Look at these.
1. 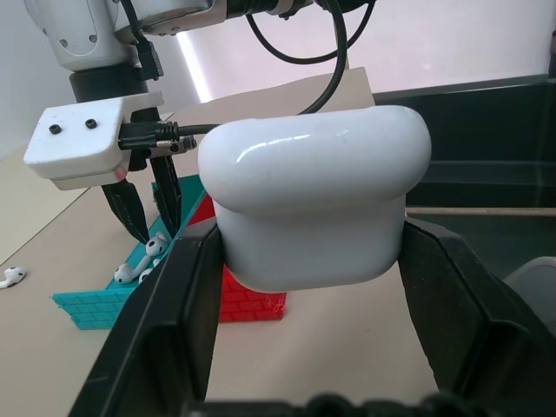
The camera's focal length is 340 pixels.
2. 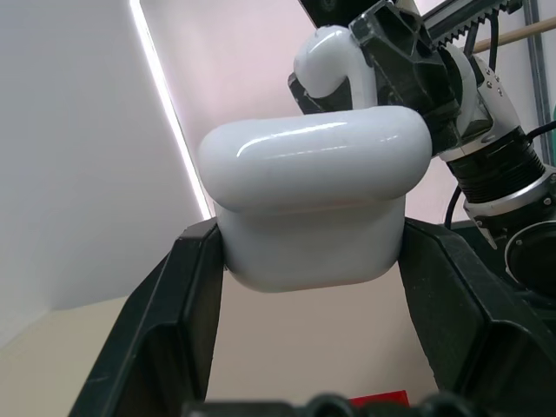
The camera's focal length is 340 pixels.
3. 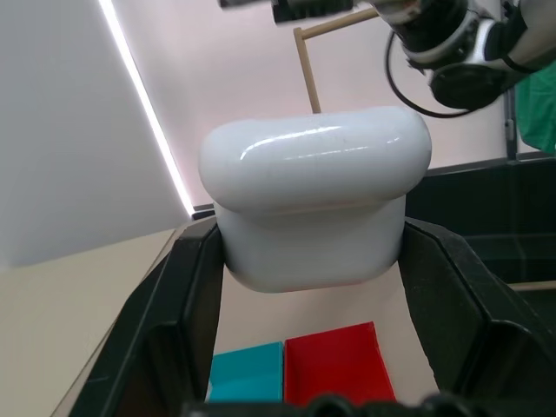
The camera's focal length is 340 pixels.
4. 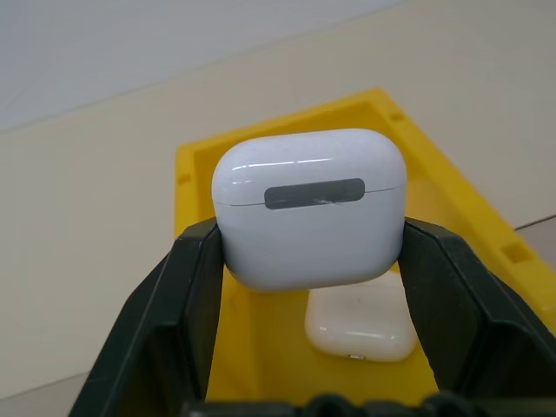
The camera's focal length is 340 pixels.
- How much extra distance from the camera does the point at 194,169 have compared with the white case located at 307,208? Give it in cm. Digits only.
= 9.8
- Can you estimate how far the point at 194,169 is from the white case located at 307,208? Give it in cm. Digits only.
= 11.3
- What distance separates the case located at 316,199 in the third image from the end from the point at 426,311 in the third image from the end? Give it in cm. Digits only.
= 3.7
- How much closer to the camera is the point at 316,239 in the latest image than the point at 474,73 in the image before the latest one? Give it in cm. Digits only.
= 20.2
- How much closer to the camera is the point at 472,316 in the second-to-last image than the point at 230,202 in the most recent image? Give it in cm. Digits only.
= 2.1
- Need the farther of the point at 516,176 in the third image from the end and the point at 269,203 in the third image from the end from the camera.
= point at 516,176 in the third image from the end
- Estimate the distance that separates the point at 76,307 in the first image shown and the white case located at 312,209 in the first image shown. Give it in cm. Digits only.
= 20.1
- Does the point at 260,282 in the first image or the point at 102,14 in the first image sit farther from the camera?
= point at 102,14 in the first image
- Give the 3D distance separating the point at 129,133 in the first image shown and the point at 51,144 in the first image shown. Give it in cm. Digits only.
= 3.8
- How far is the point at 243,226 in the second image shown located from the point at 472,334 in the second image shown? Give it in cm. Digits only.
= 5.3
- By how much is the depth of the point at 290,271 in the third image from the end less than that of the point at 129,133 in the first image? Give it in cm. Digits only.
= 9.3
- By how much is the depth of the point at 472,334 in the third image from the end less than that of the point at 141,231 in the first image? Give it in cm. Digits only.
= 20.4
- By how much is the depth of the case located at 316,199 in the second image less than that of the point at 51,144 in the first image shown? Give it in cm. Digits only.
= 9.7
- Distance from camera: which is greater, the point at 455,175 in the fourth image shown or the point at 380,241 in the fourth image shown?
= point at 455,175 in the fourth image shown
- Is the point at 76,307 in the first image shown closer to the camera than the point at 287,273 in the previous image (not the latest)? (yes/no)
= No.
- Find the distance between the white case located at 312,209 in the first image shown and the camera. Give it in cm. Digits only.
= 7.7
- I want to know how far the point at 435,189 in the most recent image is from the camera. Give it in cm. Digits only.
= 14.3
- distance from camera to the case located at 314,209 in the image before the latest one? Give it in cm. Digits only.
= 7.7
